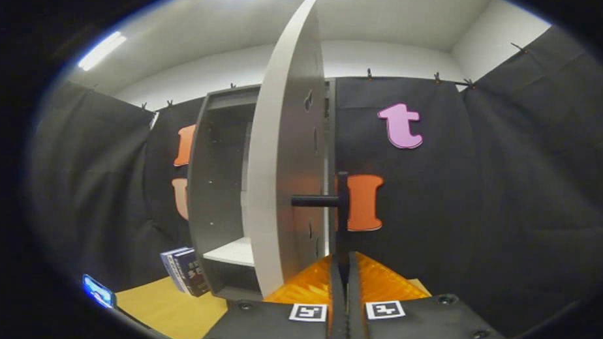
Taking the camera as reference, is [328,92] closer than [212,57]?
Yes

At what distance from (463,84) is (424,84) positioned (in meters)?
0.27

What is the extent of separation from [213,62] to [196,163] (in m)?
2.30

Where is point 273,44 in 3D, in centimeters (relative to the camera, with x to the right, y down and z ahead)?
(-40.5, -169.5, 212.0)

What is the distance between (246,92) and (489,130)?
1.11 metres

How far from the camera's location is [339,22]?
175.4 cm

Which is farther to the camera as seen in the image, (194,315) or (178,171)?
(178,171)

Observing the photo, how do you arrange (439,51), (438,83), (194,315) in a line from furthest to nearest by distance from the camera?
(439,51) → (438,83) → (194,315)

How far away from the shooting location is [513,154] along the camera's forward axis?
580 mm

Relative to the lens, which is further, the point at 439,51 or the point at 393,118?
the point at 439,51

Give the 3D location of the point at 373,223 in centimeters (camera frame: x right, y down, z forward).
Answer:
(31.6, 27.8, 88.2)

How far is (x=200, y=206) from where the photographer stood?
65.4cm

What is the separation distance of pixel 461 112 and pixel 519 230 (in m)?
0.78

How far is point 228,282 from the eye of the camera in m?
0.68

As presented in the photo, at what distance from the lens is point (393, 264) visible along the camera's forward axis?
2.723 feet

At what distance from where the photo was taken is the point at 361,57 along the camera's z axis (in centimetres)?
191.1

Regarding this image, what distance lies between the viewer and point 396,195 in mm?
888

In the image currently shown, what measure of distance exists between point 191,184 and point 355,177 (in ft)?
2.22

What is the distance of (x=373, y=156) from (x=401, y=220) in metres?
0.36

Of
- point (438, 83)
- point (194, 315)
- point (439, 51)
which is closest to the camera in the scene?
point (194, 315)

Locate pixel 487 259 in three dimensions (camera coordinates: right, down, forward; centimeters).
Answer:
(85.2, 48.2, 62.9)

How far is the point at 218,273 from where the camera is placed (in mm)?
648

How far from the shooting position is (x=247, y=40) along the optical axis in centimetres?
205.7
